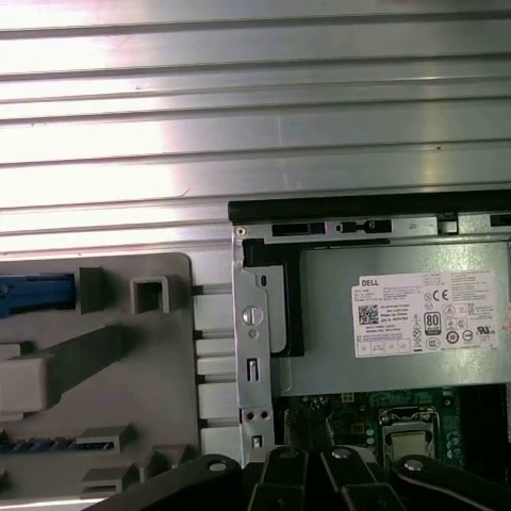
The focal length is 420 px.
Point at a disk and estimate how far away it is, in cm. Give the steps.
Pixel: (4, 298)
Endpoints: (7, 276), (10, 315)
Size in pixels = sqrt((10 - 7)**2 + (315 - 276)**2) = 39 px
Actual size ~ 2.4 cm
Distance = focal length * actual size / size in pixels = 420 * 2.4 / 39 = 25.8 cm
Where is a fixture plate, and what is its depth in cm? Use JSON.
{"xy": [68, 361], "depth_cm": 26.4}
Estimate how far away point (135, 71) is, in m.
0.377
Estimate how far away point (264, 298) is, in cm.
20.7
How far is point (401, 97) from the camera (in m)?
0.382
